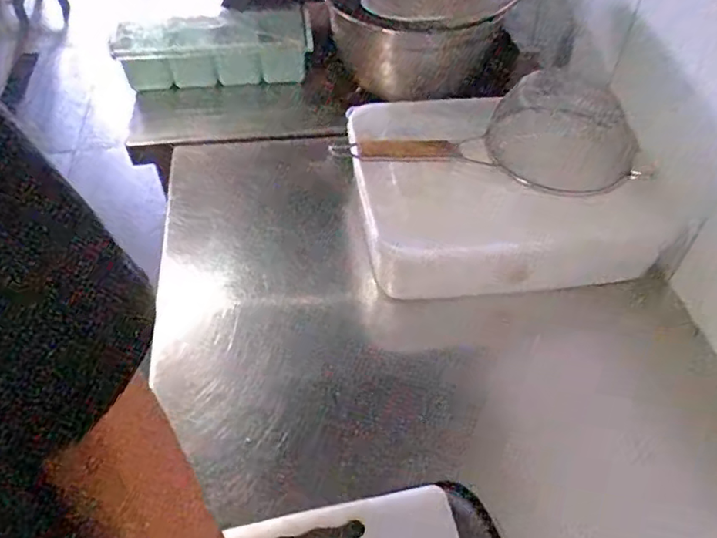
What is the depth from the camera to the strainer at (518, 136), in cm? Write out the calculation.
Edge pixels: (329, 146), (650, 174)
Real size across the line of sight ≈ 39.0 cm
Apparent size = sqrt((650 - 329)^2 + (174 - 146)^2) = 322 px
Focal length ≈ 580 px
Depth = focal length * real size / apparent size = 580 * 39.0 / 322 = 70.2 cm
